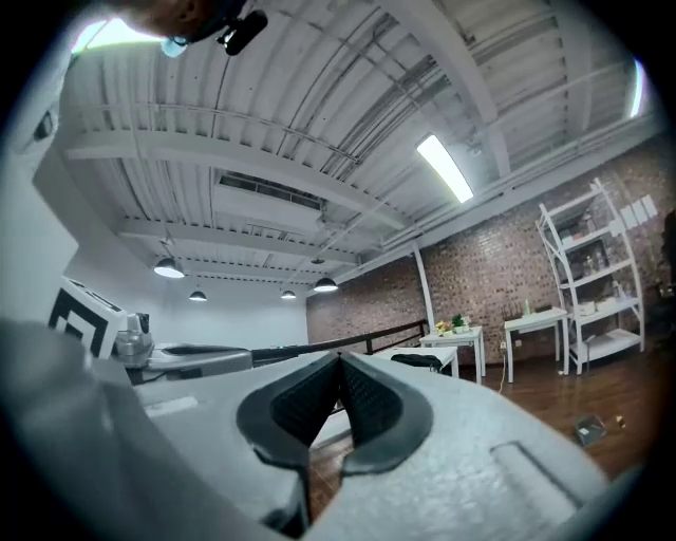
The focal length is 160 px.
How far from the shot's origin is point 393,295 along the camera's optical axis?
3.512 metres

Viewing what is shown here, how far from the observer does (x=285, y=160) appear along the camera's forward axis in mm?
1562

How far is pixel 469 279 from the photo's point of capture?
2.237m

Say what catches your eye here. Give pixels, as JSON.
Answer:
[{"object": "bag", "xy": [424, 359]}]

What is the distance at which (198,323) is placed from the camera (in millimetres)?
4240

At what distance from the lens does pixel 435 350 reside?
4.432 feet

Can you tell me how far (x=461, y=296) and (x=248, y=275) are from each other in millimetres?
5247

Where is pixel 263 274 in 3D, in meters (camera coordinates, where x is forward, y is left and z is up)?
(4.703, 2.375, -0.069)

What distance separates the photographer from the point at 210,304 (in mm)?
4632

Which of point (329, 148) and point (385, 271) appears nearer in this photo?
point (329, 148)

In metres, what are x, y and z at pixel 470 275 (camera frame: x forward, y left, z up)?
(2.231, -2.181, -0.054)

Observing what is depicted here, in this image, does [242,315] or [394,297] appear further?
[242,315]

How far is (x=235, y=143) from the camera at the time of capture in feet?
4.059

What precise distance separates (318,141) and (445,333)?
2731 millimetres

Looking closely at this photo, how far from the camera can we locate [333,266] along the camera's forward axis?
5.449m

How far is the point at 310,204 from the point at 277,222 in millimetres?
571

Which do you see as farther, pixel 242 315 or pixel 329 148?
pixel 242 315

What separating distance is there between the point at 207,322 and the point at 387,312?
575.8cm
